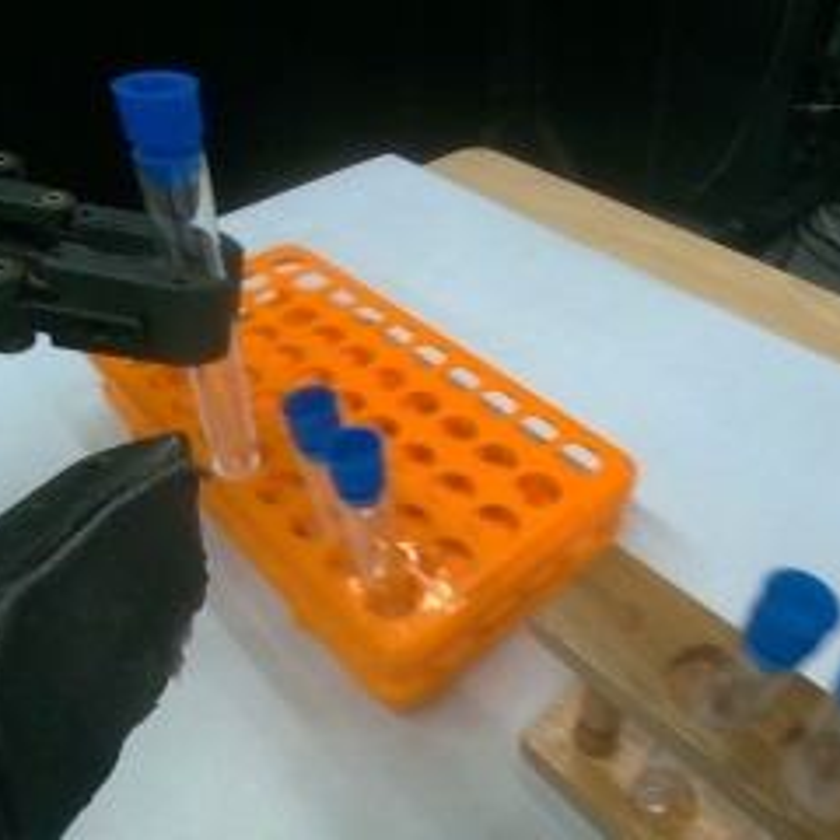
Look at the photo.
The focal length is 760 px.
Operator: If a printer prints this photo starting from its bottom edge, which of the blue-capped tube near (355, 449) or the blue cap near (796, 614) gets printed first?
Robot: the blue cap
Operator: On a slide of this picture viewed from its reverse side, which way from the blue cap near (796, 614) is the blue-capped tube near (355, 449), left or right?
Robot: right
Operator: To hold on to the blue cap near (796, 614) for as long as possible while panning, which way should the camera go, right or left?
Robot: right
